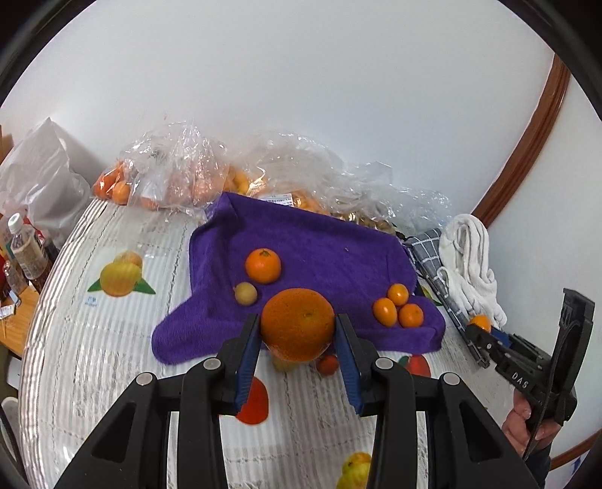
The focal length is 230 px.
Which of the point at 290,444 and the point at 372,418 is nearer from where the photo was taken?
the point at 290,444

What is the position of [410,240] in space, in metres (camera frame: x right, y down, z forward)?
(0.243, -0.044, 0.454)

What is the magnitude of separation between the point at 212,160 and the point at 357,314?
0.309 metres

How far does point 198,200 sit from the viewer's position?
0.963ft

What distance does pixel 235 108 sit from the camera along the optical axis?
0.327 metres

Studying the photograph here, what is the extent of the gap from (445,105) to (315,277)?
46.5cm

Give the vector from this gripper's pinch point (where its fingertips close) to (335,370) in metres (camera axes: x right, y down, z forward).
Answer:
(0.040, 0.081, 0.093)

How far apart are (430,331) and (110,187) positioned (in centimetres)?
52.8

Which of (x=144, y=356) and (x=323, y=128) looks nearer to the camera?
(x=144, y=356)

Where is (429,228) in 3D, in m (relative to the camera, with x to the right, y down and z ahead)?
(0.310, -0.077, 0.477)

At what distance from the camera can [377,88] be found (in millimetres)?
321

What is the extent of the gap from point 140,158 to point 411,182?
55.4 cm

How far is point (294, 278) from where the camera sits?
30.2 centimetres

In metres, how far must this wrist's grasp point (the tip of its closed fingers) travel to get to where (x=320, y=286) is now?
0.181

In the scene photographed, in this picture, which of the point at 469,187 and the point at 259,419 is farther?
the point at 469,187

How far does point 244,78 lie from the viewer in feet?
0.944

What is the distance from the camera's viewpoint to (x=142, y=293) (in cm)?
21.1

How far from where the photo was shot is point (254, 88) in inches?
12.03

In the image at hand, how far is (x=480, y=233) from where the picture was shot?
0.379m

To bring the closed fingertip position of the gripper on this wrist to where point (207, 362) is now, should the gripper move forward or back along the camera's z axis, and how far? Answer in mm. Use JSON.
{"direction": "back", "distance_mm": 56}

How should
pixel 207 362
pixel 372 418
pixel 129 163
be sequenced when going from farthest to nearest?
pixel 129 163 → pixel 372 418 → pixel 207 362

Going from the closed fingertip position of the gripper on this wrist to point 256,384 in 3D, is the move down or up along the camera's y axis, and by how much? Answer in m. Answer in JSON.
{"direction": "down", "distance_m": 0.085}

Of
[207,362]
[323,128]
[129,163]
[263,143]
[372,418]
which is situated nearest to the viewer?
[207,362]

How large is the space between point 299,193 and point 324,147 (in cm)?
9.4

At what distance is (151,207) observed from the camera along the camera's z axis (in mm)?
281

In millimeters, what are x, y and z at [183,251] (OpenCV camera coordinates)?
(-145, -12, 268)

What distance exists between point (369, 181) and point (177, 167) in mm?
329
